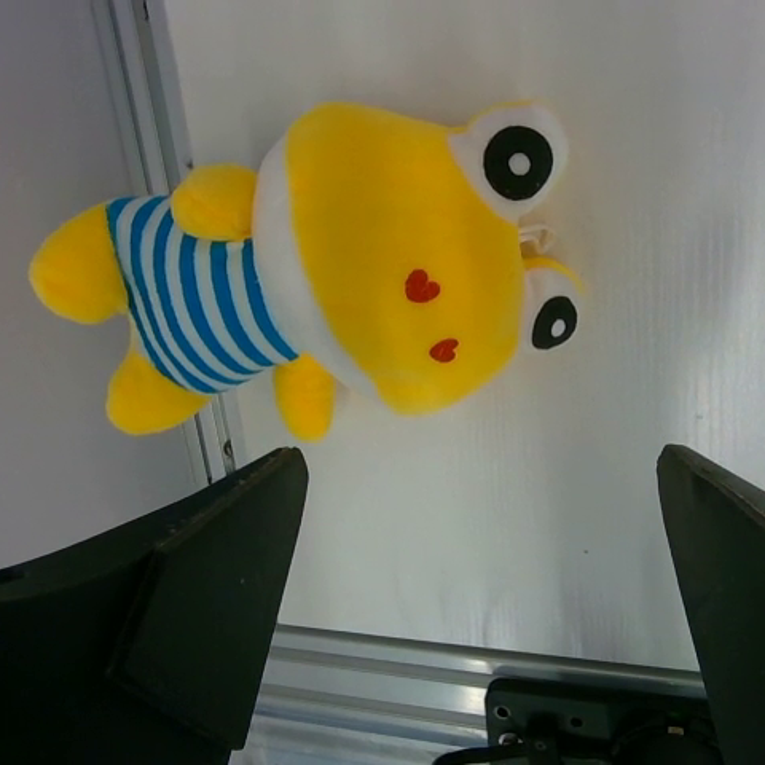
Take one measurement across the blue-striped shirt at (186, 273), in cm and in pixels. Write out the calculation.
Real span ≈ 8.1 cm
Opposite edges: (155, 196), (232, 385)
Span in the image = √((232 - 155)² + (385 - 196)²) = 204 px
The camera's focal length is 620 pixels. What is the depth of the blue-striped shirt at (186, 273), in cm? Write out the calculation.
Distance from the camera = focal length · real span / span in the image = 620 · 8.1 / 204 = 24.6 cm
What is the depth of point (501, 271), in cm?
20.9
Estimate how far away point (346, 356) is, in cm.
21.5
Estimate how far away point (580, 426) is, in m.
0.285
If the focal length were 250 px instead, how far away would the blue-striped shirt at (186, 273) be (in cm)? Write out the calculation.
Distance from the camera = focal length · real span / span in the image = 250 · 8.1 / 204 = 9.9 cm
